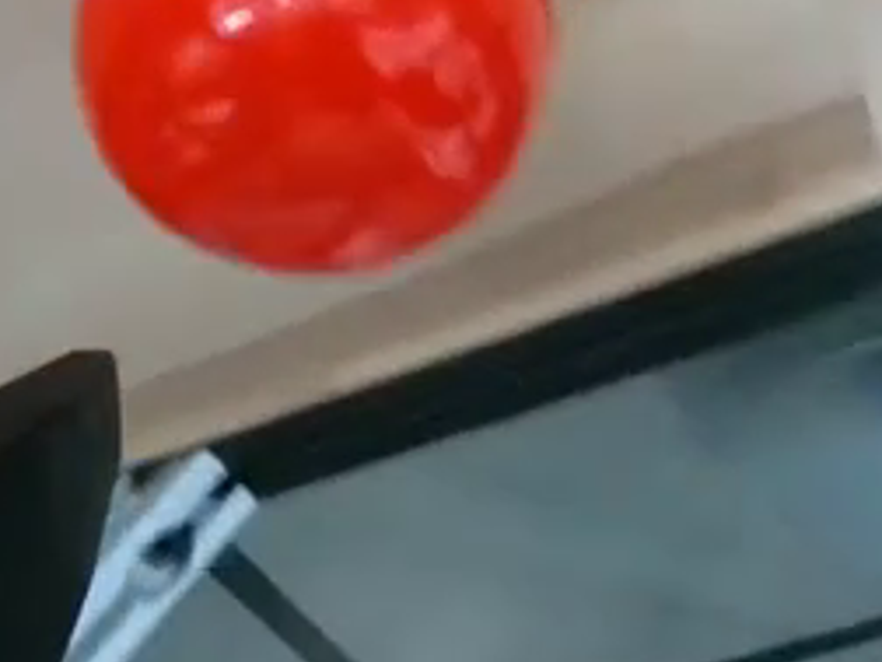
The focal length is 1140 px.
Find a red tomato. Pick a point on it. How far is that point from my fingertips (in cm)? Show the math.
Where the fingertips would meet: pixel (520, 403), depth ~ 11.0 cm
Red tomato: pixel (306, 36), depth ~ 12.1 cm
Ahead = object depth - fingertip depth = 12.1 - 11.0 = 1.1 cm
Right of the fingertips ~ -2.2 cm
Down from the fingertips ~ -3.7 cm
Total distance = sqrt(ahead**2 + right**2 + down**2) = sqrt(1.1**2 + (-2.2)**2 + (-3.7)**2) = 4.4 cm
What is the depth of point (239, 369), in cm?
23.4
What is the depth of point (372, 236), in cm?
13.4
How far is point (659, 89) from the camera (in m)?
0.193
